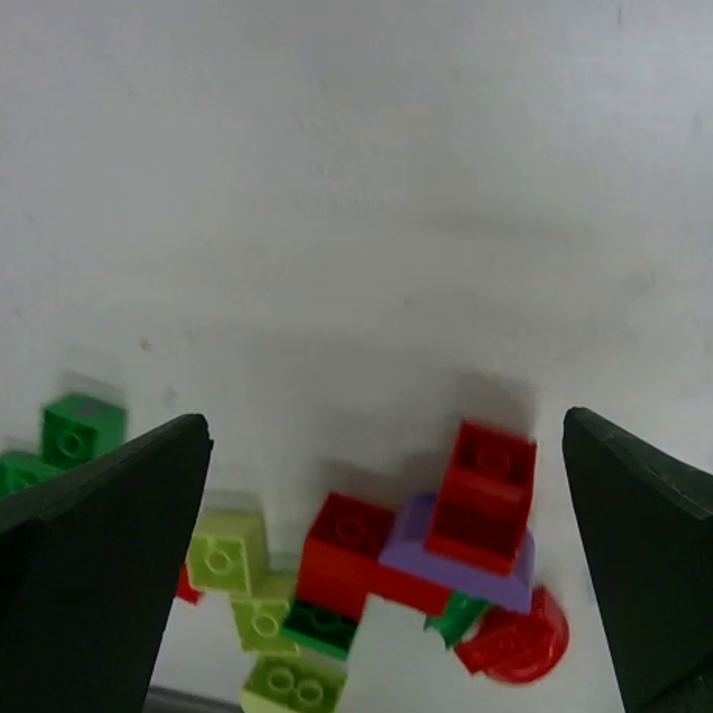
> To shrink the gap between the tiny red lego seen at <488, 488> and the small green brick seen at <228, 553>, which way in the picture should the tiny red lego seen at <488, 488> be slid, right or left?
Options: right | left
left
> If the image is split into two equal columns numbered 0 and 1 from the right, which holds the tiny red lego seen at <488, 488>, column 0 or column 1?
Options: column 1 | column 0
column 0
> To move the small green brick seen at <228, 553> onto the spot of the purple brick seen at <405, 553> by the shortest path, which way does it go in the image, right or left?
Options: right | left
right
